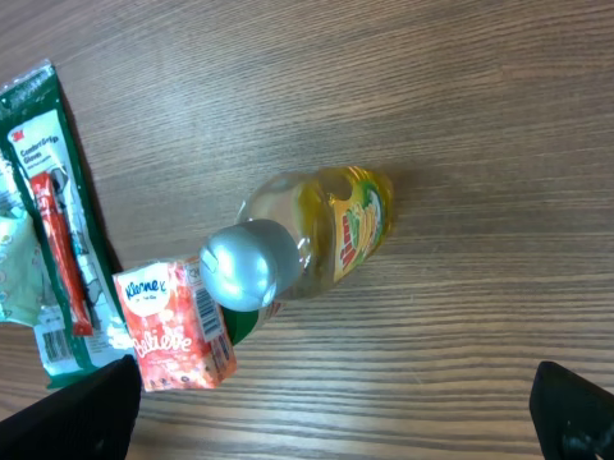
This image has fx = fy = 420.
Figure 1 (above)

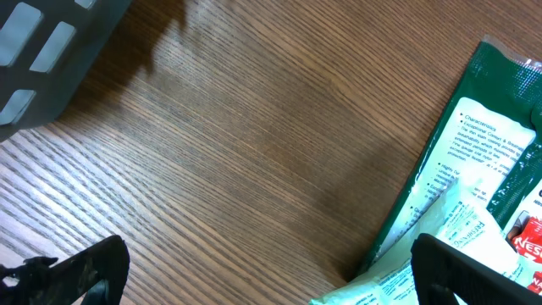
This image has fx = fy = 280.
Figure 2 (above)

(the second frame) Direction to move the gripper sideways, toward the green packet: right.
